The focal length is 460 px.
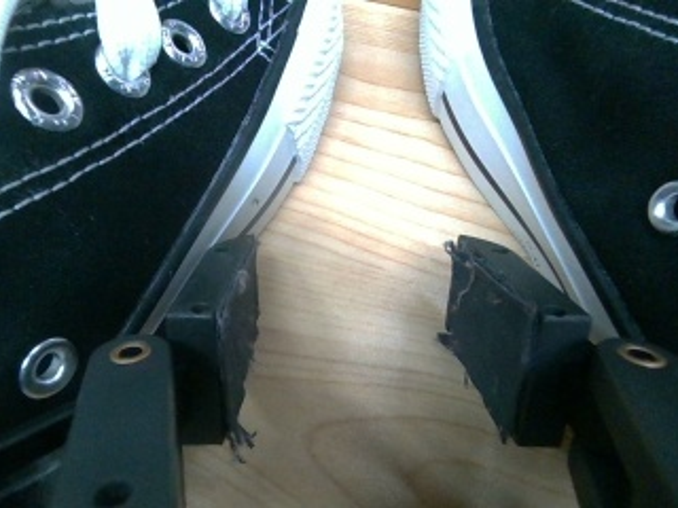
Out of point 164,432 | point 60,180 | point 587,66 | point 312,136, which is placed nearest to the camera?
point 164,432

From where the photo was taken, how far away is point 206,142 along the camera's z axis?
9.7cm

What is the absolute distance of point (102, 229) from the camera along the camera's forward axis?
7.6 centimetres

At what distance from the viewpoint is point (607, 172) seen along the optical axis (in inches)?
3.65

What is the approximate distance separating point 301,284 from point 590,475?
0.069 m

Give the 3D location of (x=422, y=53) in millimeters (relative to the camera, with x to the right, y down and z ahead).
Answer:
(25, -61, 141)

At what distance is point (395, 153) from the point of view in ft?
0.453

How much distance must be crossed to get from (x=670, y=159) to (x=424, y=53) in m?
0.077

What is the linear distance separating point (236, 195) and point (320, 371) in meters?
0.043

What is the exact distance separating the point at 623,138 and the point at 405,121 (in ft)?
0.220

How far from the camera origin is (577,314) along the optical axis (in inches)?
2.74

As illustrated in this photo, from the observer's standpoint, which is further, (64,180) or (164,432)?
(64,180)

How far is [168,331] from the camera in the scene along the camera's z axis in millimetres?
64

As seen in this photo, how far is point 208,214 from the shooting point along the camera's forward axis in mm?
88

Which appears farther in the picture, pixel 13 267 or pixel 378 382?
pixel 378 382

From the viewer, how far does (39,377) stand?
2.69 inches

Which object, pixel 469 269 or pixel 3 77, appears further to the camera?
pixel 469 269

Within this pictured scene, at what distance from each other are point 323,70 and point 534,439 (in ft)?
0.314

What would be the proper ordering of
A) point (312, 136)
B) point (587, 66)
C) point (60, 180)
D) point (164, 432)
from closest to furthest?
point (164, 432) < point (60, 180) < point (587, 66) < point (312, 136)

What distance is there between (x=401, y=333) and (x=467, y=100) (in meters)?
0.062

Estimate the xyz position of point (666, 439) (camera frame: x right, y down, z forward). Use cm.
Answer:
(3.6, 2.1, 5.4)

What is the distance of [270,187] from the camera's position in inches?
4.49

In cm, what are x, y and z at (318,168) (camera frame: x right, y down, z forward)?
(-0.6, -2.5, 13.4)
